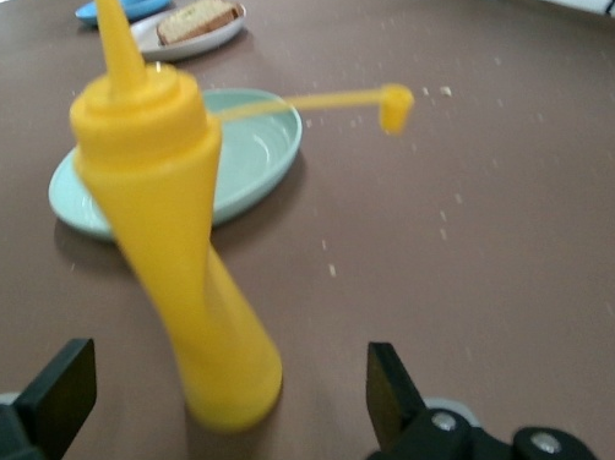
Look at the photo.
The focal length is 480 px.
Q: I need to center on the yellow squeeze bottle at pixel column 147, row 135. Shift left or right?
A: left
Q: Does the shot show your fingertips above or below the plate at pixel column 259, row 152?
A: below
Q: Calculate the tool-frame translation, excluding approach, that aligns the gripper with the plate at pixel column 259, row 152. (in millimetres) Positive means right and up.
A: [7, 56]
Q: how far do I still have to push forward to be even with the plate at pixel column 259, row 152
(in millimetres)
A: 217
